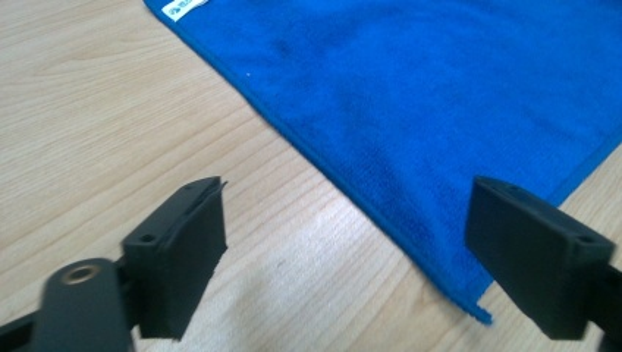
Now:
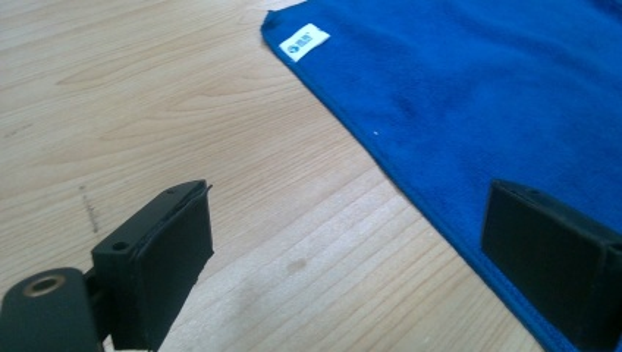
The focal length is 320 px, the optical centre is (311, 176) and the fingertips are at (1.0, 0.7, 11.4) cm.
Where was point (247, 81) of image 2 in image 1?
[124, 43]
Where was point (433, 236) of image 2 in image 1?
[299, 162]
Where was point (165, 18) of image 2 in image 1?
out of view
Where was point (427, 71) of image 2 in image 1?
[306, 12]
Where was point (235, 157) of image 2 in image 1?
[98, 111]
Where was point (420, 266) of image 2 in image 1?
[281, 192]
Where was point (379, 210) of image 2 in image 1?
[243, 145]
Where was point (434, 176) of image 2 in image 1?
[306, 107]
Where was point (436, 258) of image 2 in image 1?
[301, 183]
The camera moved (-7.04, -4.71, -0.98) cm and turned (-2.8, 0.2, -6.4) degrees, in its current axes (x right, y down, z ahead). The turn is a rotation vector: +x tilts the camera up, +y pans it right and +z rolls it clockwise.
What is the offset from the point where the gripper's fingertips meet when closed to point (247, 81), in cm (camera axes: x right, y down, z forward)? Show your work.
Same point in image 1: (124, 43)
Lens distortion: small
Without the rotation = (124, 43) rotated by (2.8, -0.2, 6.4) degrees = (135, 3)
Parallax in x = 135 − 247 = -112 px
Pixels from centre = 135 − 311 = -176 px
Depth = (focal length × move right − pixels from centre × move ahead) ÷ parallax = (320 × (-7.04) − (-176) × (-0.98)) ÷ (-112) = (-2252.8 − 172.48) ÷ (-112) = -2425.28 ÷ (-112) = 21.7 cm
Right of the camera = (x − centre x) × depth ÷ focal length = (247 − 311) × 21.7 ÷ 320 = -4.3 cm
Down from the camera = (y − centre y) × depth ÷ focal length = (81 − 176) × 21.7 ÷ 320 = -6.4 cm
From the fingertips = (right, down, depth) − fingertips = (-4.3, -6.4, 21.7) − (1.0, 0.7, 11.4) = (-5.3, -7.1, 10.3) cm
Would the fingertips close on that exact spot? no
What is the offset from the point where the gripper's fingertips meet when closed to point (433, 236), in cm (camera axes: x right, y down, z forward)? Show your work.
Same point in image 1: (299, 162)
Lens distortion: small
Without the rotation = (299, 162) rotated by (2.8, -0.2, 6.4) degrees = (300, 145)
Parallax in x = 300 − 433 = -133 px
Pixels from centre = 300 − 311 = -11 px
Depth = (focal length × move right − pixels from centre × move ahead) ÷ parallax = (320 × (-7.04) − (-11) × (-0.98)) ÷ (-133) = (-2252.8 − 10.78) ÷ (-133) = -2263.58 ÷ (-133) = 17.0 cm
Right of the camera = (x − centre x) × depth ÷ focal length = (433 − 311) × 17.0 ÷ 320 = 6.5 cm
Down from the camera = (y − centre y) × depth ÷ focal length = (236 − 176) × 17.0 ÷ 320 = 3.2 cm
From the fingertips = (right, down, depth) − fingertips = (6.5, 3.2, 17.0) − (1.0, 0.7, 11.4) = (5.5, 2.5, 5.6) cm
Would the fingertips close on that exact spot? no
